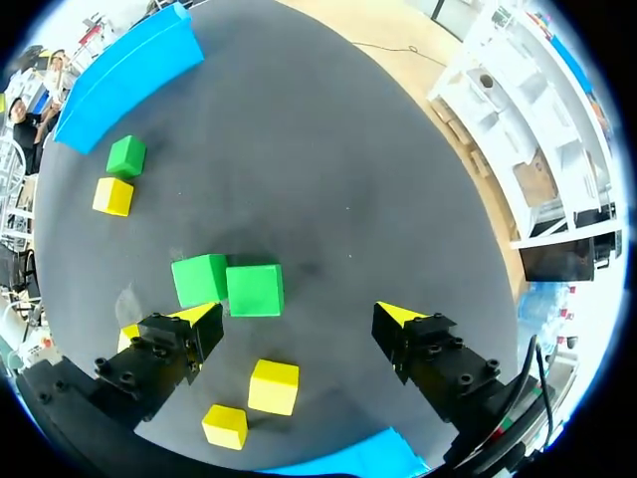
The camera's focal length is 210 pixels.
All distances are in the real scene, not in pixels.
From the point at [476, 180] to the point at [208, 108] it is 50.5 inches.
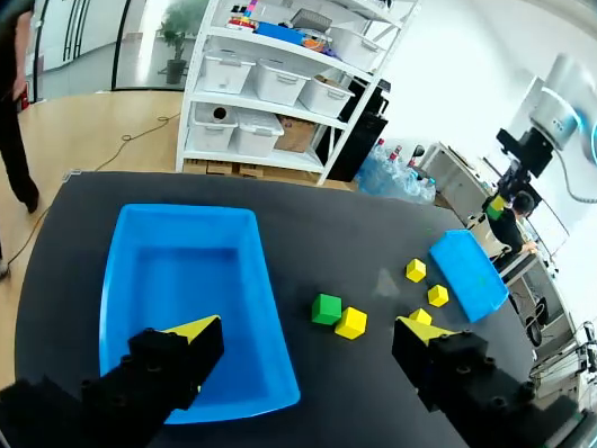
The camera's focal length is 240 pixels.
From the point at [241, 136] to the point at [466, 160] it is 97.8 inches.
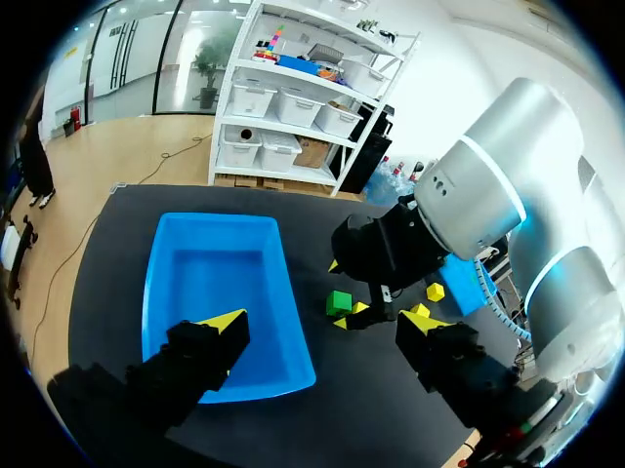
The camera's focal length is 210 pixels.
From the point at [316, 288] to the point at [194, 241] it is 8.1 inches.
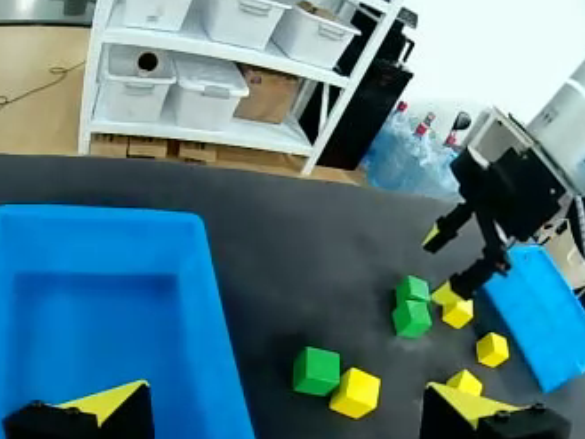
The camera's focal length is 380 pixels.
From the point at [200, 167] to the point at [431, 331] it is 13.5 inches.
